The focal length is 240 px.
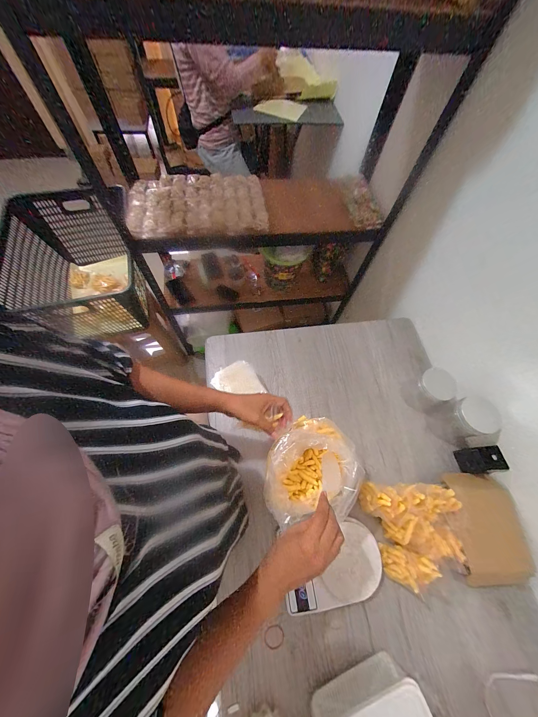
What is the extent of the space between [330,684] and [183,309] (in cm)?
122.7

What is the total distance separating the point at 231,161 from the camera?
4.597 feet

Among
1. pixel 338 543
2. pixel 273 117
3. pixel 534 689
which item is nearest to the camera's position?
pixel 338 543

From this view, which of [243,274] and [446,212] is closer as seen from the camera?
[446,212]

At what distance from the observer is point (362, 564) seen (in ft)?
1.694

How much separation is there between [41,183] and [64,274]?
33.1 cm

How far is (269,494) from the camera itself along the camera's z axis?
0.469 m

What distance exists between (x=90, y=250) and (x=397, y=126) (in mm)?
1322

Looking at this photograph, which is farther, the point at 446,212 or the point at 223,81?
the point at 223,81

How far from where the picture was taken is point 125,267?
1232 millimetres

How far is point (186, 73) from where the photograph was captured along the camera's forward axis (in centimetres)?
104.8

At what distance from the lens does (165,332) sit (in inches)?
51.70

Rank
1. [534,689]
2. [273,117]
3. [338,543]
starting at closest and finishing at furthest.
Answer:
[338,543] < [534,689] < [273,117]

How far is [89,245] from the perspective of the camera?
112.0cm

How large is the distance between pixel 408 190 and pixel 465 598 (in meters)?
1.078

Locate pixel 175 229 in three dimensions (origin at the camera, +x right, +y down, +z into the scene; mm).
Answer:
(-304, -419, 789)

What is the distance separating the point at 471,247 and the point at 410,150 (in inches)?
14.87

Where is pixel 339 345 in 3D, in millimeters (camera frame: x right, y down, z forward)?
(225, -40, 774)

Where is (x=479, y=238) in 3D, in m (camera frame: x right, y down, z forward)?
(0.654, -0.372, 0.752)

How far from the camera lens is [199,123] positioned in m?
1.250

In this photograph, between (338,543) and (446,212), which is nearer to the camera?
(338,543)

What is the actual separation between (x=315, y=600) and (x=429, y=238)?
1085mm

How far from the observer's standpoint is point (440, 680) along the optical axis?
1.569ft
